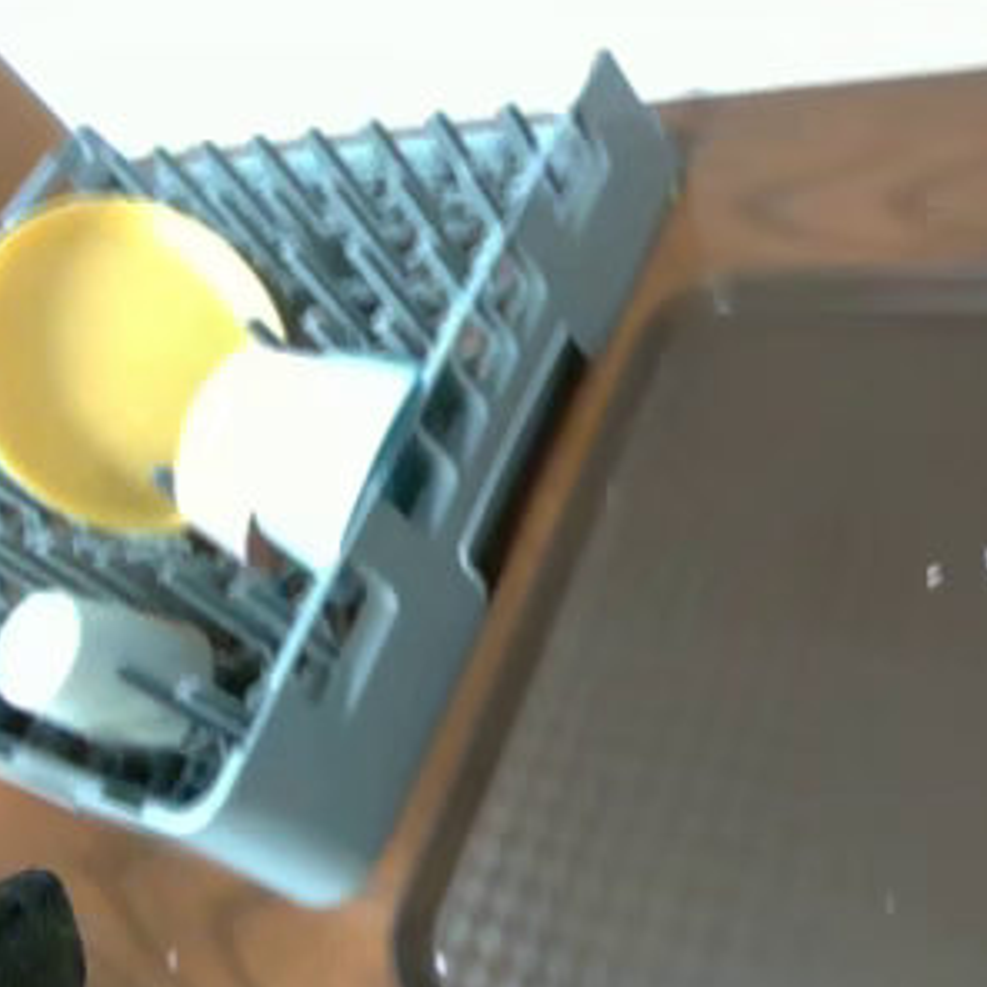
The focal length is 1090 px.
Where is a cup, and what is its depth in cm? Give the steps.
Pixel: (68, 645)
Edge pixels: (81, 731), (119, 603)
Size in pixels = sqrt((119 - 81)^2 + (731 - 603)^2) = 134 px
Physical size ≈ 6.5 cm
Depth = focal length * physical size / size in pixels = 1090 * 6.5 / 134 = 52.9 cm
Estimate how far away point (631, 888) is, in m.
0.447
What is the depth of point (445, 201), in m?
0.702
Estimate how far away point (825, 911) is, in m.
0.410
